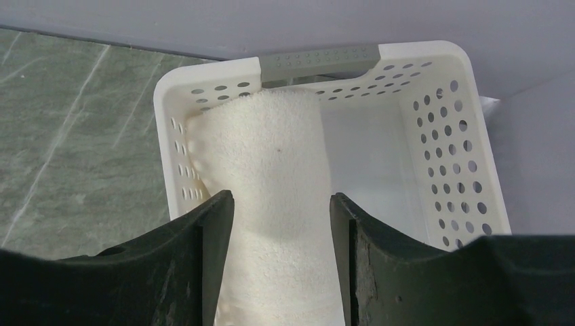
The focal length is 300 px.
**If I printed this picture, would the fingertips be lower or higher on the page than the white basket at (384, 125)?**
lower

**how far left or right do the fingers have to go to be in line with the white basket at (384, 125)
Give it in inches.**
3.5 in right

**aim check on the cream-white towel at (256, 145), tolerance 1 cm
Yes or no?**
no

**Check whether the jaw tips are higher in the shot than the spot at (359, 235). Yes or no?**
yes

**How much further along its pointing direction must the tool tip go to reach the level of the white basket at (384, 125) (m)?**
0.120 m

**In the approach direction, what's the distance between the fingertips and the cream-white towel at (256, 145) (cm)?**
5.1 cm

